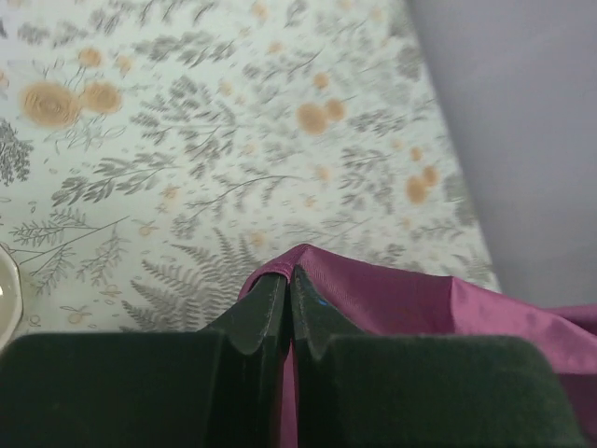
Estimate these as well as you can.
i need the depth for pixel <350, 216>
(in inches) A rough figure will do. 17 inches
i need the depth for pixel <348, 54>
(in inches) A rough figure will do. 19 inches
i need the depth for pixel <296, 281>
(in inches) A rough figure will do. 5 inches
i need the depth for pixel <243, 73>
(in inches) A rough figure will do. 16 inches
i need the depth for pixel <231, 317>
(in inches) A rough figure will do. 3 inches
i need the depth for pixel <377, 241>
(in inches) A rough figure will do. 18 inches
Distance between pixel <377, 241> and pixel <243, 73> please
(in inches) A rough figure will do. 10 inches
